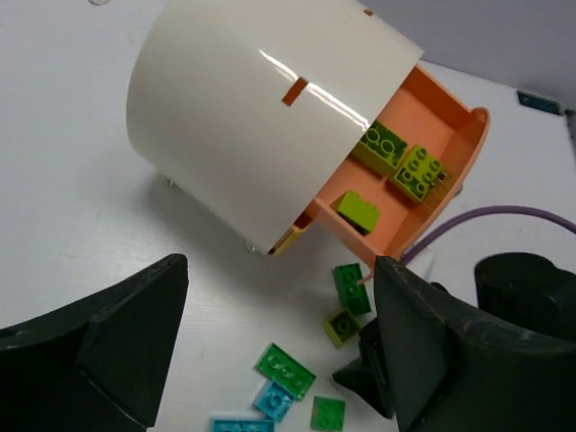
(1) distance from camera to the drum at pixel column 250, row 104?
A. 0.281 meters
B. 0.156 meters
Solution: A.
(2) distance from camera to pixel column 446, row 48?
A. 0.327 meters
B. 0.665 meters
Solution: B.
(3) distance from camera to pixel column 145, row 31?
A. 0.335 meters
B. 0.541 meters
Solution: B.
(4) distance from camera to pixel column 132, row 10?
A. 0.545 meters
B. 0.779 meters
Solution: A.
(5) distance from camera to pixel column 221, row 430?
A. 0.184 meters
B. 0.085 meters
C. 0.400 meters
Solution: C.
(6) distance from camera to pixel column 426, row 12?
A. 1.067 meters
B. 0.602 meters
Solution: B.
